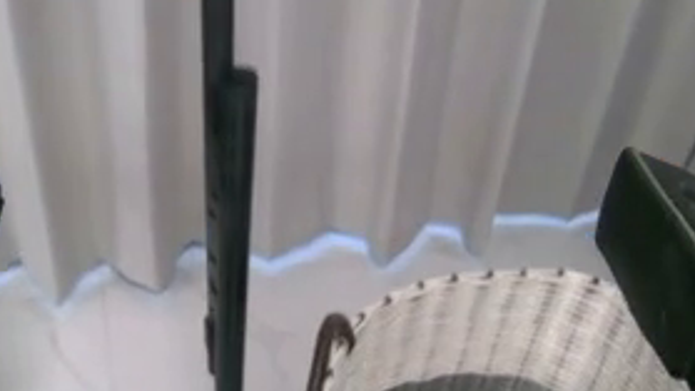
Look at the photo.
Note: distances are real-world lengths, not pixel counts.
1. Straight-line distance, the spot at pixel x=392, y=70 to the spot at pixel x=13, y=51? Reply in plain English.
Close to 1.9 ft.
2. Which sits further from the lens, the spot at pixel x=447, y=384 or the spot at pixel x=392, y=70? Reply in plain English.
I think the spot at pixel x=392, y=70.
3. What's the range from the camera to the spot at pixel x=203, y=230? Reply in plain English.
It's roughly 4.7 ft from the lens.
4. what is distance of the spot at pixel x=13, y=51 to the camera
Reply in plain English.
Estimated at 3.5 ft.
5. Of the two, the spot at pixel x=359, y=51 and the spot at pixel x=574, y=105, which is closest to the camera? Reply in plain English.
the spot at pixel x=359, y=51
6. What is the direct line distance between the spot at pixel x=574, y=105 and the spot at pixel x=447, y=384? Reply in plain English.
Roughly 2.5 ft.
